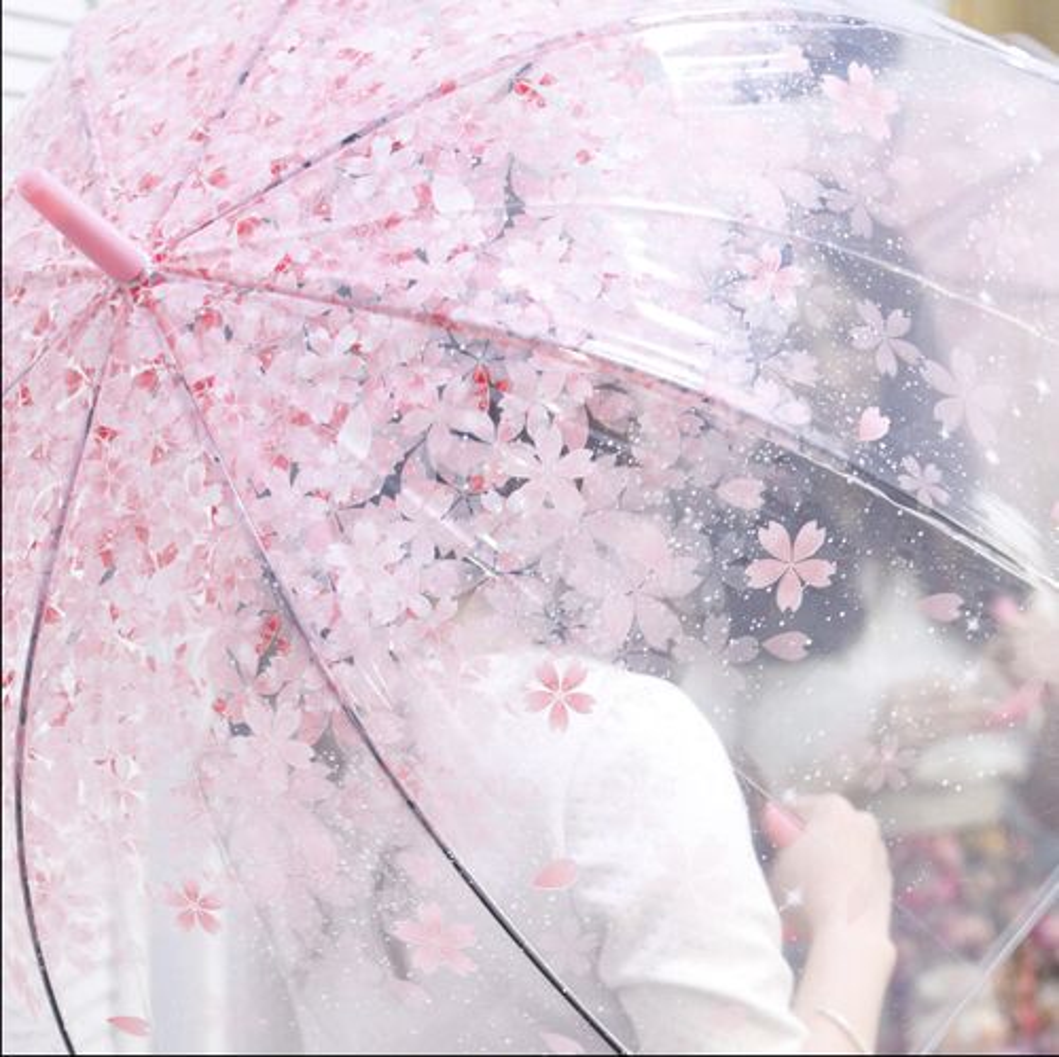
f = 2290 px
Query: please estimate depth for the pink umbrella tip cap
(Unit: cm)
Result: 102.3
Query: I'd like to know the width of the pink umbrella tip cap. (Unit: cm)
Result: 1.8
